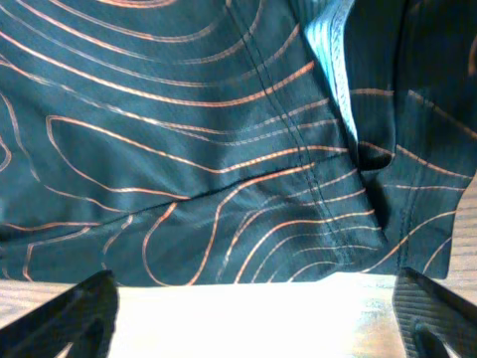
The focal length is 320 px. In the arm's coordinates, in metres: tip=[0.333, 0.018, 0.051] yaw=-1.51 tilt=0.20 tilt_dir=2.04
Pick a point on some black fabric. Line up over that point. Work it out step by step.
Black fabric: at (147, 155)
Spot straight below the gripper: (275, 204)
Offset right in the image ≈ -0.057 m
Offset up in the image ≈ 0.016 m
Image right, in the arm's axes = (cos(yaw), sin(yaw)) = (cos(-1.51), sin(-1.51)) = (0.061, -0.998)
Image up, in the arm's axes = (-sin(yaw), cos(yaw)) = (0.998, 0.061)
Move = offset right × image right + offset up × image up = -0.057 × (0.061, -0.998) + 0.016 × (0.998, 0.061) = (0.012, 0.058) m
Goal = tip + move = (0.333, 0.018) + (0.012, 0.058) = (0.345, 0.076) m
Distance to move = √(0.012² + 0.058²) = 0.059 m
Lined up before the move (within 0.02 m)? 0.059 ≥ 0.02, so no
